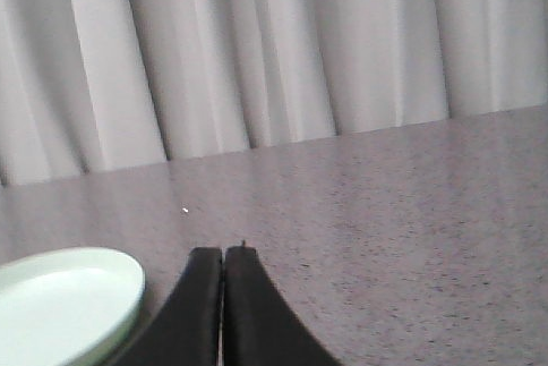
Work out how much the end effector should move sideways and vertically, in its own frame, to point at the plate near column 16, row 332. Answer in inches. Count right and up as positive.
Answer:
[-5.8, -8.0]
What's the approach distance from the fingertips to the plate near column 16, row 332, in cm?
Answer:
23.3
